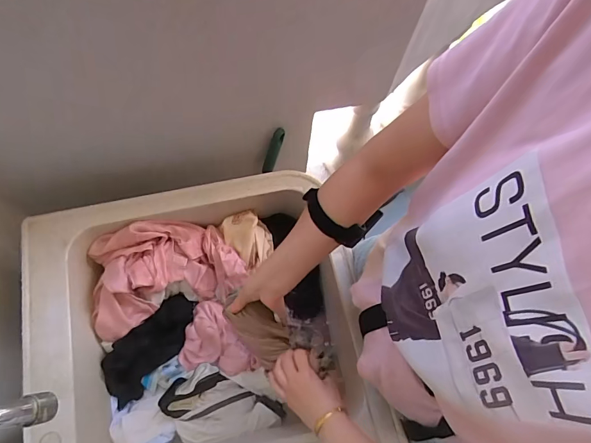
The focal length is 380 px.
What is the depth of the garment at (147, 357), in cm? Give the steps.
Edge pixels: (190, 299), (108, 393)
Actual size ~ 24.6 cm
Apparent size = sqrt((190 - 108)**2 + (393 - 299)**2) = 125 px
Distance from the camera = focal length * actual size / apparent size = 380 * 24.6 / 125 = 74.8 cm
